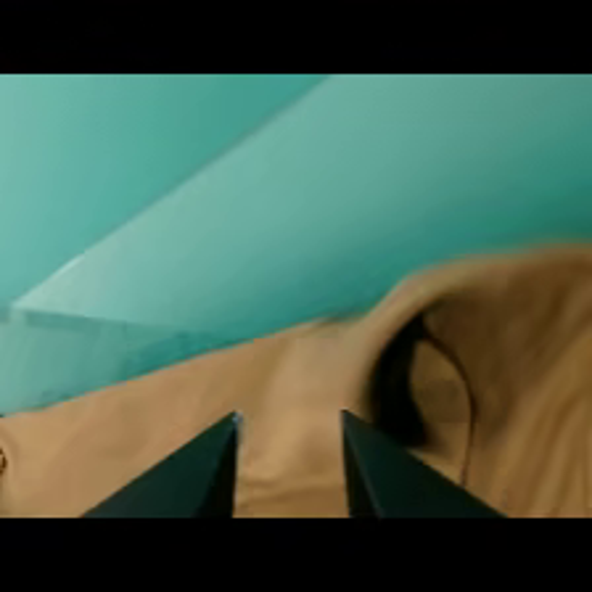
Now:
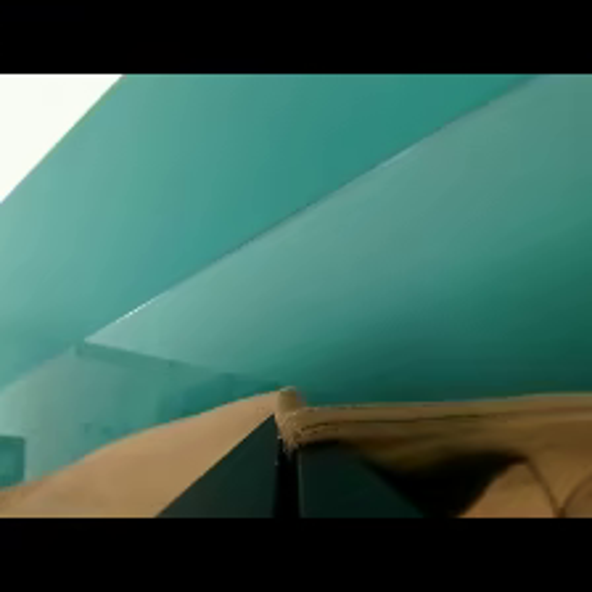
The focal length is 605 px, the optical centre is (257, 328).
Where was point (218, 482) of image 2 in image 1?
on the gripper
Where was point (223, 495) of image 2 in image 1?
on the gripper
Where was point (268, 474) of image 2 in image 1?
on the gripper
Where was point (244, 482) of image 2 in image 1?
on the gripper
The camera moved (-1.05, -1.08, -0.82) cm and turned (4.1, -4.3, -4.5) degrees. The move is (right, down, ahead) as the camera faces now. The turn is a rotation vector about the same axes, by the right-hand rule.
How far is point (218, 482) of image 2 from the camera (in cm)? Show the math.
In image 1: it moves with the camera, so can't triangulate
Estimated depth ≈ 14.2 cm
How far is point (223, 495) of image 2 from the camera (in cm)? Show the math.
In image 1: it moves with the camera, so can't triangulate
Estimated depth ≈ 13.5 cm
